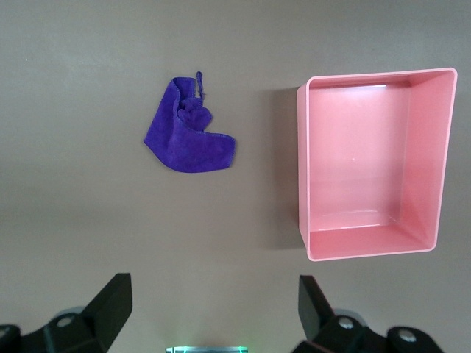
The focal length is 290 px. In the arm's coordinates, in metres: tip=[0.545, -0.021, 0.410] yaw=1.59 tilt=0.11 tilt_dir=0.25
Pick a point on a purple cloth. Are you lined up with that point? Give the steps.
Purple cloth: at (177, 139)
Where the gripper would land: (224, 161)
Gap right in the picture ≈ -0.084 m
Gap up in the picture ≈ 0.048 m
Picture right, in the arm's axes = (cos(yaw), sin(yaw)) = (cos(1.59), sin(1.59)) = (-0.019, 1.000)
Picture up, in the arm's axes = (-sin(yaw), cos(yaw)) = (-1.000, -0.019)
Move = gap right * picture right + gap up * picture up = -0.084 * (-0.019, 1.000) + 0.048 * (-1.000, -0.019) = (-0.046, -0.085) m
New position = tip + move = (0.545, -0.021) + (-0.046, -0.085) = (0.499, -0.106) m
Distance to move = sqrt((-0.046)^2 + (-0.085)^2) = 0.097 m
Lined up (within 0.02 m)? 0.097 >= 0.02, so no
